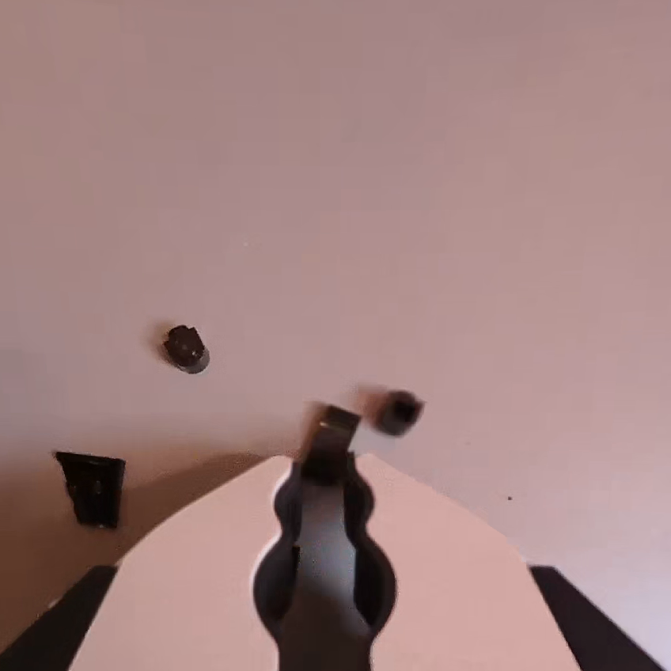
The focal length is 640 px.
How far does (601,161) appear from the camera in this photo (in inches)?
6.55

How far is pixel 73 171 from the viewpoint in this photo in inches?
6.54

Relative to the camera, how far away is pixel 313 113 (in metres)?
0.170

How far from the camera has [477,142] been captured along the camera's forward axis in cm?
16.8

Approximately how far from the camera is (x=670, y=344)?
15.3 cm

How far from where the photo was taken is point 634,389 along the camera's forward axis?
0.149m

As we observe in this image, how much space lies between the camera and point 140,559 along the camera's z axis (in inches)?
3.57

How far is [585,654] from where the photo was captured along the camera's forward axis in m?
0.073
